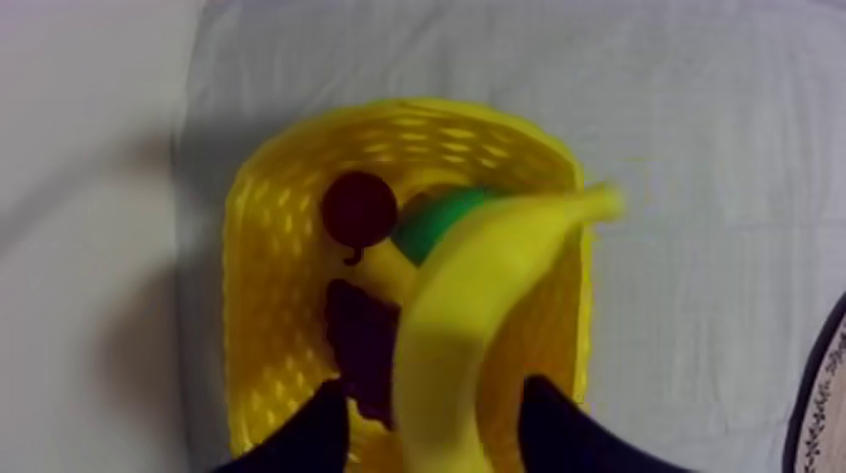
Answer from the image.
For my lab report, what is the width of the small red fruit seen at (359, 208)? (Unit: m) 0.049 meters
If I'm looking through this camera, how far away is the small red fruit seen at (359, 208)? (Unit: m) 0.306 meters
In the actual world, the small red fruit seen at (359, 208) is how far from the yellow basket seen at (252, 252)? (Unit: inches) 2.9 inches
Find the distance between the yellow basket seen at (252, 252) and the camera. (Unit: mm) 269 millimeters
